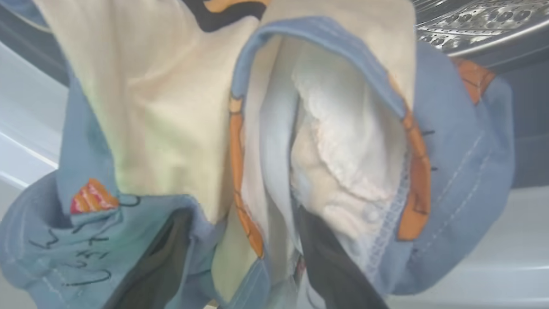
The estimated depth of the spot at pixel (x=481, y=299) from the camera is 0.140 meters.
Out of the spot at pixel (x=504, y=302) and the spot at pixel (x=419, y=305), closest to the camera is the spot at pixel (x=504, y=302).
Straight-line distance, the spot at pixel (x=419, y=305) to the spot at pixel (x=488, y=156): 0.117 meters.
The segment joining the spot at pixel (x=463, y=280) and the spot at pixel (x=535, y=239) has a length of 0.039 meters.
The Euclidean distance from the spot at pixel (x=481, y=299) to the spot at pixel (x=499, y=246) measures 0.034 meters.
